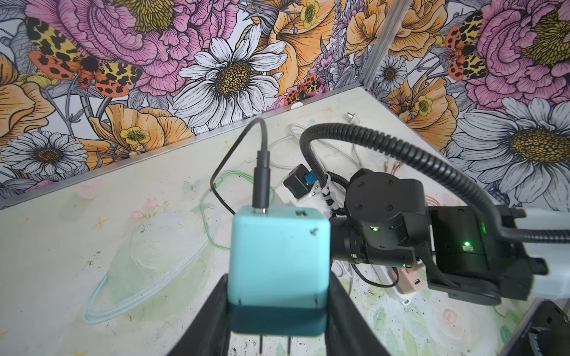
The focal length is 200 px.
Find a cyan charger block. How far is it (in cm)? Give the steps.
Position in the image: (280, 252)
Opposite edges: (230, 254), (329, 259)
Size in pixels = sqrt((329 - 230)**2 + (259 - 254)**2) = 99 px
True size ~ 4.0 cm
Depth = focal length * true size / size in pixels = 200 * 4.0 / 99 = 8.1 cm
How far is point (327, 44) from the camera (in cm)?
62.5
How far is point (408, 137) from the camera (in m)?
0.662
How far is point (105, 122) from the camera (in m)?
0.460
